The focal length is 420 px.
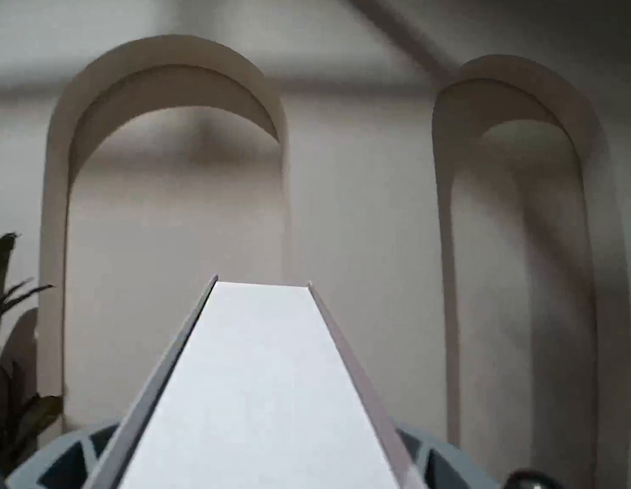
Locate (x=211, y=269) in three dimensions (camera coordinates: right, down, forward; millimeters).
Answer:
(-359, 83, 1431)

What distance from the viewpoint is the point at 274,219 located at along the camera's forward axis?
1503mm

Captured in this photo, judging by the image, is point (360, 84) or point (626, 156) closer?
point (360, 84)

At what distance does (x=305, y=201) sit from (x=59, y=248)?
861 mm

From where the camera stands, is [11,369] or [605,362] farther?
[605,362]

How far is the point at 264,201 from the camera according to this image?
4.958 feet

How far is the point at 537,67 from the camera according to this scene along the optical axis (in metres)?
1.650

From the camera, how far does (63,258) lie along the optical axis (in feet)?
4.345

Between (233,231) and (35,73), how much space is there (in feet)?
2.865

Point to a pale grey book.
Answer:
[262, 389]

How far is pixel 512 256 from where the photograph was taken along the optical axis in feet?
5.446

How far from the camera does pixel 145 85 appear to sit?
59.96 inches

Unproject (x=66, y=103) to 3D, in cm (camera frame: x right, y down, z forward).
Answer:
(-83.6, -50.2, 130.8)

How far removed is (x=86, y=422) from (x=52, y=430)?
0.117m

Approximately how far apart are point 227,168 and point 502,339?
1.215 meters

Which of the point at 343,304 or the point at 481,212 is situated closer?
the point at 343,304

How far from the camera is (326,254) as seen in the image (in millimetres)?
1325

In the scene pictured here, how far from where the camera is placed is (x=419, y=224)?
4.593 ft
